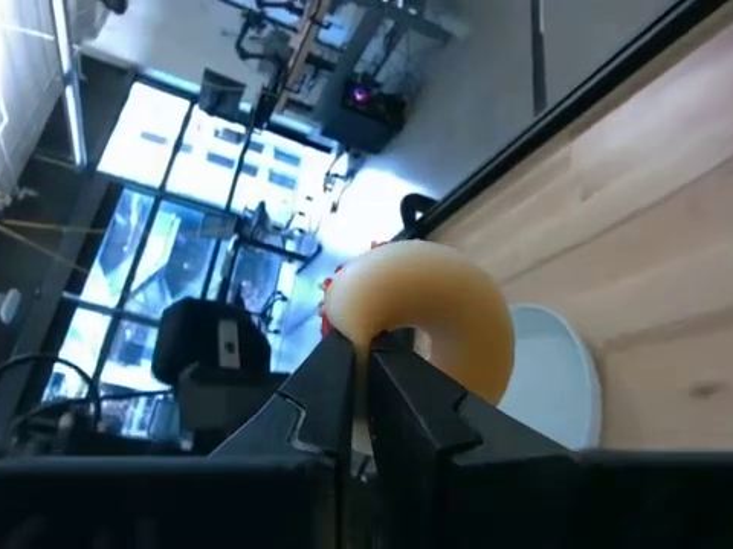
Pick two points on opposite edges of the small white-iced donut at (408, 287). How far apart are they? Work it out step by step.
Real size: about 4.2 cm
Edge pixels: (325, 296), (512, 333)
Apparent size = sqrt((512 - 325)^2 + (333 - 296)^2) = 191 px
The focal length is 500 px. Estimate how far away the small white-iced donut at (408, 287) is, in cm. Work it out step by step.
Distance = focal length * real size / apparent size = 500 * 4.2 / 191 = 11.0 cm
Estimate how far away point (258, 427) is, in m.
0.06
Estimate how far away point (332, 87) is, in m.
3.52
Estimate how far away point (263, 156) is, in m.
4.85
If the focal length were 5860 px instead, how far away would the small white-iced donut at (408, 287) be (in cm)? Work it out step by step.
Distance = focal length * real size / apparent size = 5860 * 4.2 / 191 = 128.9 cm
